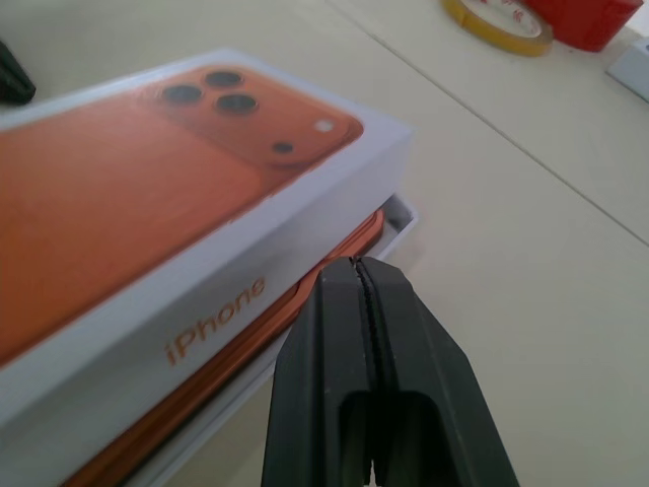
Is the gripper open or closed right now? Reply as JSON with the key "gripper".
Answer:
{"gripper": "closed"}
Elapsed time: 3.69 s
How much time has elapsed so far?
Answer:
The elapsed time is 3.69 s.
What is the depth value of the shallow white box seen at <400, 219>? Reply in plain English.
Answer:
About 17.3 cm from the camera.
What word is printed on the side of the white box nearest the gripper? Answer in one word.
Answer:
iPhone
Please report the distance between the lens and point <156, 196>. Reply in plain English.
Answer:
10.8 cm from the camera.
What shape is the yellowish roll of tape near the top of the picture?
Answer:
The roll of tape is ring-shaped.
